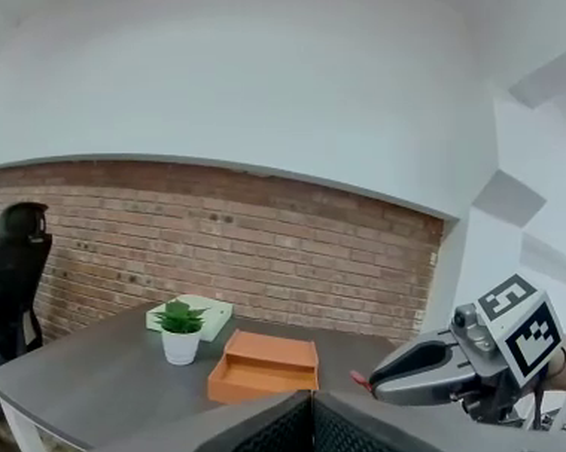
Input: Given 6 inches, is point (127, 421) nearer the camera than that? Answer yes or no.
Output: no
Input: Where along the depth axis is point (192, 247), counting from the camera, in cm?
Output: 106.4 centimetres
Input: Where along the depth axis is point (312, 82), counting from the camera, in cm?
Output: 101.3 centimetres
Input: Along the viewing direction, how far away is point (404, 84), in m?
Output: 1.009 metres
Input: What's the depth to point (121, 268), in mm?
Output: 1059 millimetres
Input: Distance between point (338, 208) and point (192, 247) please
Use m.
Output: 0.721 metres
